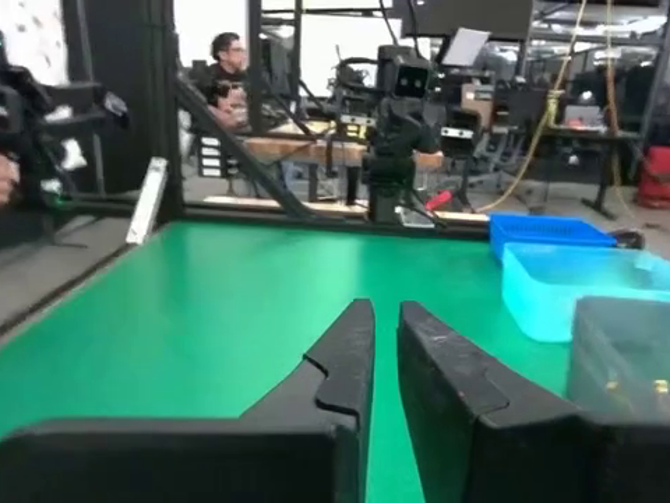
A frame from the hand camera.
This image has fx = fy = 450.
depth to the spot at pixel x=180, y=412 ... 36.1 cm
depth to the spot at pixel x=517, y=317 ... 51.6 cm
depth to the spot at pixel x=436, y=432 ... 7.9 cm
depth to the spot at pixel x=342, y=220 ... 82.9 cm
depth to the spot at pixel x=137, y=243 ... 72.3 cm
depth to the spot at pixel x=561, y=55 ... 361.9 cm
